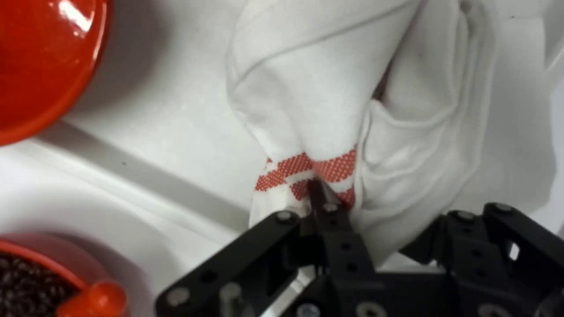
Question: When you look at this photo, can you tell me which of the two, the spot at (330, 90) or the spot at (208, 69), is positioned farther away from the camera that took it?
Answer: It's the spot at (208, 69).

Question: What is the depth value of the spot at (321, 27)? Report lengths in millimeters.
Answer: Around 124 mm.

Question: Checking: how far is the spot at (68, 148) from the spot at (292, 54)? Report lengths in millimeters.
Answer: Close to 156 mm.

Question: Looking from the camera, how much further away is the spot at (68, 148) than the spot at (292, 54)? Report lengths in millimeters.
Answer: Estimated 71 mm.

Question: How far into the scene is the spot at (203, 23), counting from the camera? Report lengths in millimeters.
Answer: It's about 188 mm away.

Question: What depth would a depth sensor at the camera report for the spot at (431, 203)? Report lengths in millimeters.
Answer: Depth: 132 mm.

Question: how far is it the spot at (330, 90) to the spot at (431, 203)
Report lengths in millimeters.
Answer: 62 mm or so.

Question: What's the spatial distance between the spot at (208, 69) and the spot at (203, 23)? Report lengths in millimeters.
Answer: Straight line: 26 mm.

